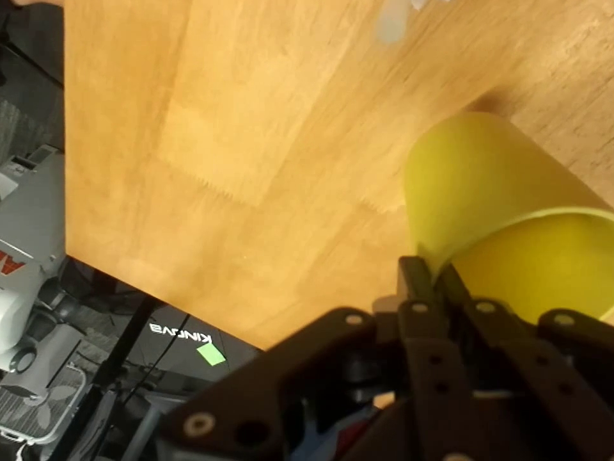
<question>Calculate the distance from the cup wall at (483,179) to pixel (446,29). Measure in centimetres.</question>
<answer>Approx. 8.7 cm.</answer>
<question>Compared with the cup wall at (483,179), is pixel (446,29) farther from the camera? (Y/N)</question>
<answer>Y.</answer>
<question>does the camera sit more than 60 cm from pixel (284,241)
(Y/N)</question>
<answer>N.</answer>
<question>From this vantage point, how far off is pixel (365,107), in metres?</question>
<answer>Approx. 0.249 m.</answer>
